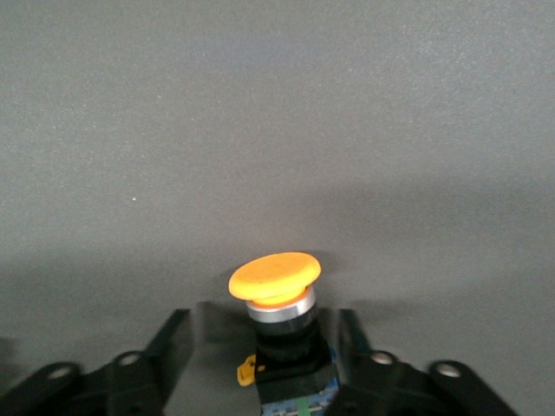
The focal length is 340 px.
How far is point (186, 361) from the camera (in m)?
0.150
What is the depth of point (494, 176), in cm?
15.7
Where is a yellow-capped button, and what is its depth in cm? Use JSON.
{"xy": [272, 281], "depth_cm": 13.7}
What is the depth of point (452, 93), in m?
0.153
